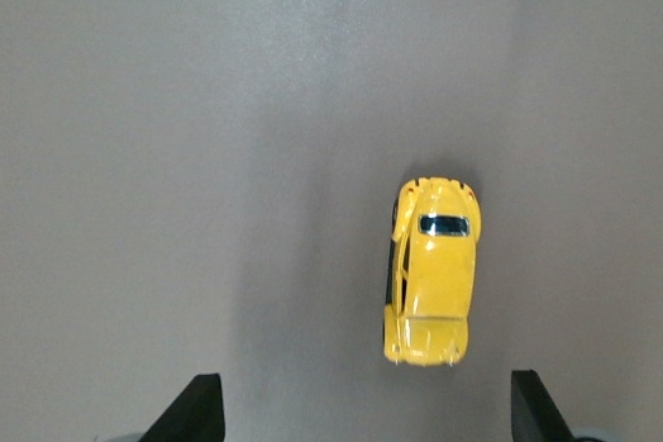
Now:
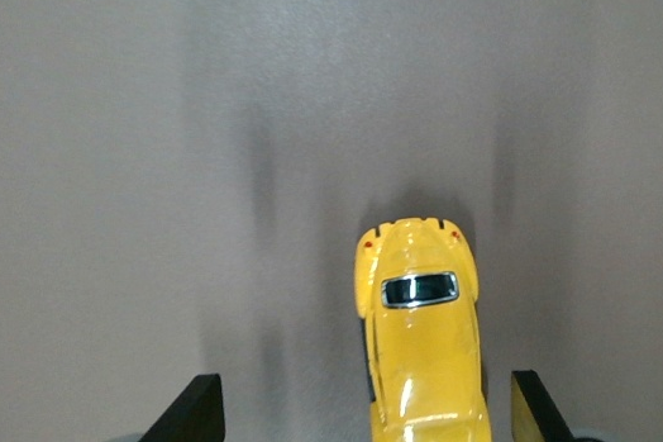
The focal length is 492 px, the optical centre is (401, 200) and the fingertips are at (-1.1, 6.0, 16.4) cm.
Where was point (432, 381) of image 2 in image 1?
[438, 290]
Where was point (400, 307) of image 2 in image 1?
[428, 233]
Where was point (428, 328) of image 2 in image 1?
[443, 252]
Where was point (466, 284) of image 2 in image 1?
[473, 228]
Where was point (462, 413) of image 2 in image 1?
[453, 316]
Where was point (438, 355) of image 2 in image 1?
[445, 272]
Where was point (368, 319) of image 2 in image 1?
[403, 240]
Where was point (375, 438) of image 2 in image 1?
[387, 330]
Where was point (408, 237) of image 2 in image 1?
[438, 189]
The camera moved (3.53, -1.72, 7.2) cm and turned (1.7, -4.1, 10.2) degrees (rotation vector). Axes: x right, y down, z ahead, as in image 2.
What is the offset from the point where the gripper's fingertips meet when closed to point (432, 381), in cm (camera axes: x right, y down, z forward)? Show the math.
Match in image 1: (438, 290)
Lens distortion: small
With the camera's turn undone = (438, 290) rotated by (-1.7, 4.1, -10.2) degrees = (491, 295)
Shift in y = 295 − 381 = -86 px
Pixels from centre = 295 − 200 = 95 px
Depth = (focal length × move down − pixels from centre × move ahead) / shift = (492 × (-1.72) − 95 × 7.2) / (-86) = (-846.24 − 684) / (-86) = -1530.24 / (-86) = 17.8 cm
Right of the camera = (x − centre x) × depth / focal length = (432 − 401) × 17.8 / 492 = 1.1 cm
Down from the camera = (y − centre y) × depth / focal length = (381 − 200) × 17.8 / 492 = 6.5 cm
Offset = (right, down, depth) − fingertips = (1.1, 6.5, 17.8) − (-1.1, 6.0, 16.4) = (2.2, 0.5, 1.4) cm
Between the fingers? maybe
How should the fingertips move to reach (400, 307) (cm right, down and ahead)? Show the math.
Match in image 1: (428, 233)
Lens distortion: small
With the camera's turn undone = (428, 233) rotated by (-1.7, 4.1, -10.2) degrees = (470, 239)
Shift in x = 470 − 400 = 70 px
Pixels from centre = 470 − 401 = 69 px
Depth = (focal length × move right − pixels from centre × move ahead) / shift = (492 × 3.53 − 69 × 7.2) / 70 = (1736.76 − 496.8) / 70 = 1239.96 / 70 = 17.7 cm
Right of the camera = (x − centre x) × depth / focal length = (400 − 401) × 17.7 / 492 = 0.0 cm
Down from the camera = (y − centre y) × depth / focal length = (307 − 200) × 17.7 / 492 = 3.8 cm
Offset = (right, down, depth) − fingertips = (0.0, 3.8, 17.7) − (-1.1, 6.0, 16.4) = (1.1, -2.2, 1.3) cm
Between the fingers? no
